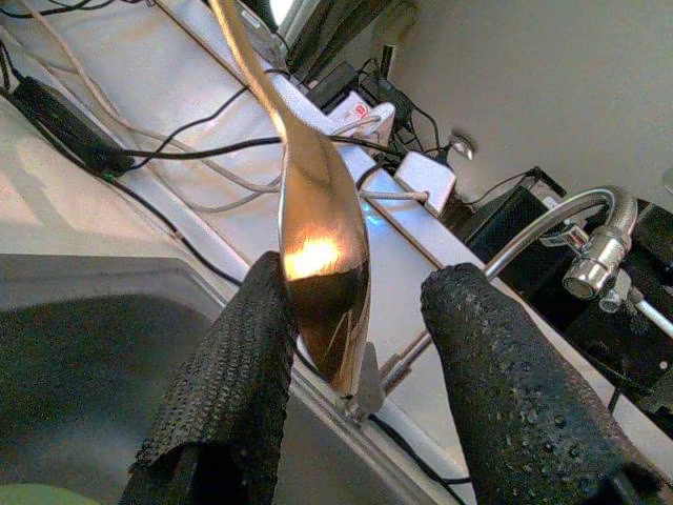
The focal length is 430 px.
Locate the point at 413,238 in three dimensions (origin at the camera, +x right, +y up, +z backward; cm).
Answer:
(9.7, 1.1, -52.1)

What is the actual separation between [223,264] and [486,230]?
14.76 inches

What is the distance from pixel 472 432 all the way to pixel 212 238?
1.637ft

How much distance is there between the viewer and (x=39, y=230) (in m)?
0.295

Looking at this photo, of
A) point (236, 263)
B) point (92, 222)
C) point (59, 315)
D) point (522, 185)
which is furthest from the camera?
point (522, 185)

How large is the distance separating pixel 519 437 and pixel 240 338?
0.046 metres

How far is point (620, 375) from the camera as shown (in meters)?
0.505

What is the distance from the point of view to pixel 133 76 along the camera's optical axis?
1.793ft

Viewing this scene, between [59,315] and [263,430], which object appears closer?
[263,430]

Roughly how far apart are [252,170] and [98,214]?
18.8 centimetres

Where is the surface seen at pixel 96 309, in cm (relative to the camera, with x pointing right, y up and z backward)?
(-17.3, -4.5, -30.3)

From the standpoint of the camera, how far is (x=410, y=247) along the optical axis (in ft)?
1.749

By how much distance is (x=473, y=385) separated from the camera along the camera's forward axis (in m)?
0.072

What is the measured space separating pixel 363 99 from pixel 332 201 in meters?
0.543

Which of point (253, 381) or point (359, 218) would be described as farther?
point (359, 218)

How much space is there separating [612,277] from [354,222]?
0.263 m

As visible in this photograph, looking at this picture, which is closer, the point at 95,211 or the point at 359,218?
the point at 359,218

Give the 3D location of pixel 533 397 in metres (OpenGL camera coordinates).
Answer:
(0.029, -0.022, -0.062)

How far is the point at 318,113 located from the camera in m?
0.519

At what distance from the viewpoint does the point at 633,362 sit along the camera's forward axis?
0.537 m

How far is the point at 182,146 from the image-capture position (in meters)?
0.528

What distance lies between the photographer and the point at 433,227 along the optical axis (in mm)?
515

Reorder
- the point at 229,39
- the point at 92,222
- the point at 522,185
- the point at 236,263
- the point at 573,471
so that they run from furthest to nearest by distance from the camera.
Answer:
the point at 522,185, the point at 236,263, the point at 92,222, the point at 229,39, the point at 573,471
